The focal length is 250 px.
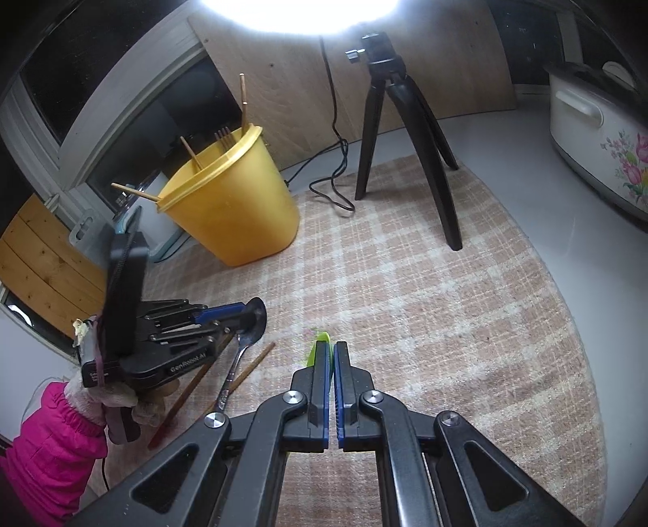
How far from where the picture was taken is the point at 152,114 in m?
0.40

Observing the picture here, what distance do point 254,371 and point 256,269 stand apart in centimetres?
13.4

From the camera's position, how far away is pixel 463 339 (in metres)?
0.16

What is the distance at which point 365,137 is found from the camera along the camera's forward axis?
0.731ft

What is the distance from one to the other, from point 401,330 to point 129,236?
210 millimetres

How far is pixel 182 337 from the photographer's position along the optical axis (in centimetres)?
17.1

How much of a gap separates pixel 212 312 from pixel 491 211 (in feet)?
0.99

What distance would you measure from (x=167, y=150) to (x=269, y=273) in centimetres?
52.7

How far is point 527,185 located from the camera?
20.9 cm

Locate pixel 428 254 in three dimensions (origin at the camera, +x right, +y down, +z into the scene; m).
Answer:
(0.097, -0.024, 0.219)

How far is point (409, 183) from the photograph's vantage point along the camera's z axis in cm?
28.8

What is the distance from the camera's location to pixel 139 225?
41.3 cm

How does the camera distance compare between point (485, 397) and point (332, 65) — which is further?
point (332, 65)

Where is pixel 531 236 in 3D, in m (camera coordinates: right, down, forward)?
(0.200, -0.042, 0.177)

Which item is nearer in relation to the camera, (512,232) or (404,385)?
(404,385)

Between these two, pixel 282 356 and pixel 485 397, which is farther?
pixel 282 356

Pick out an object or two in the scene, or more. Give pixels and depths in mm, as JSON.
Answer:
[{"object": "black tripod", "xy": [422, 135], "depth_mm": 167}, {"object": "yellow bin", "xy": [235, 202], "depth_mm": 237}, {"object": "checked mat", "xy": [425, 292], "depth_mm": 200}]

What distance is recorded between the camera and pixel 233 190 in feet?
0.74
